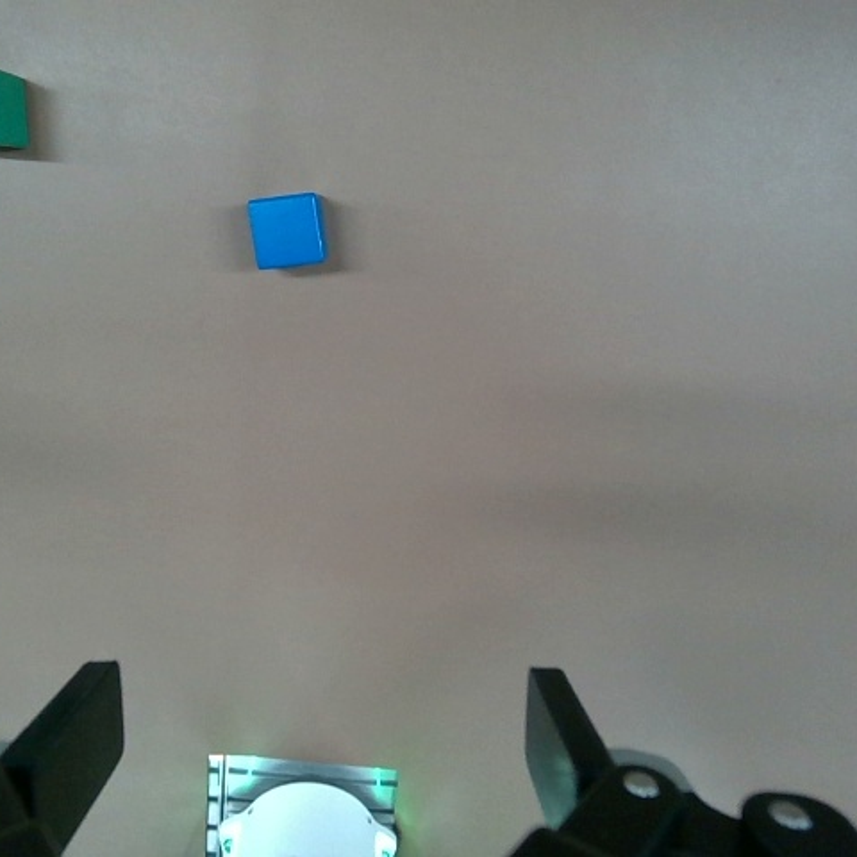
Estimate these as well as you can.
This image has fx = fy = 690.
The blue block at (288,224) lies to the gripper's left.
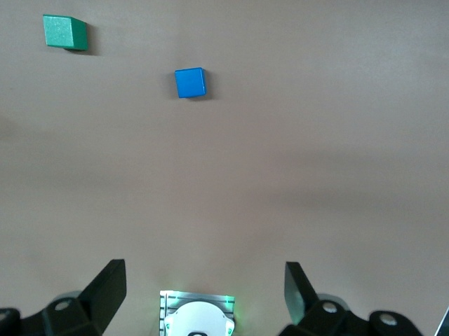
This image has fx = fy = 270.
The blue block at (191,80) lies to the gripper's left.
